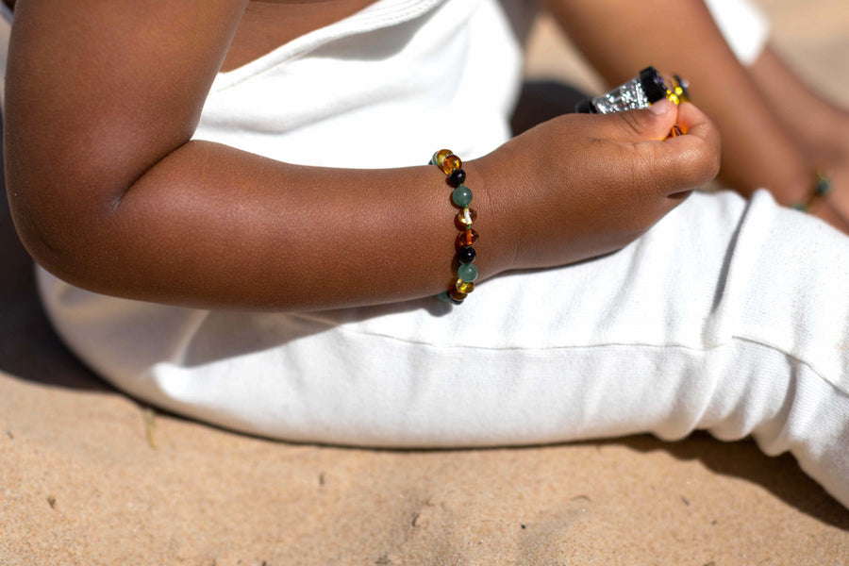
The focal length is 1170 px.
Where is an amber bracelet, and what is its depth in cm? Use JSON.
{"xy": [462, 224], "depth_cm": 33.2}
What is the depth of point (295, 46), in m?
0.340
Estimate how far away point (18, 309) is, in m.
0.447
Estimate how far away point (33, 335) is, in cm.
43.5
